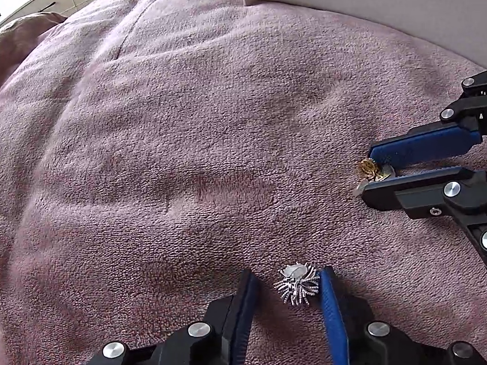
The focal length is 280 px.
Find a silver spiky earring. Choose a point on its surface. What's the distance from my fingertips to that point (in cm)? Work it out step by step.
Where the fingertips would meet: pixel (282, 281), depth ≈ 13.1 cm
Silver spiky earring: pixel (297, 285), depth ≈ 11.3 cm
Forward = object depth - fingertip depth = 11.3 - 13.1 = -1.8 cm
Right of the fingertips ≈ 0.6 cm
Down from the fingertips ≈ -0.3 cm
Straight-line distance = √(forward² + right² + down²) = √((-1.8)² + 0.6² + (-0.3)²) = 1.9 cm
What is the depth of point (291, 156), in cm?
14.4
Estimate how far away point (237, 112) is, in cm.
15.6
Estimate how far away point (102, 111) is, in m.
0.17
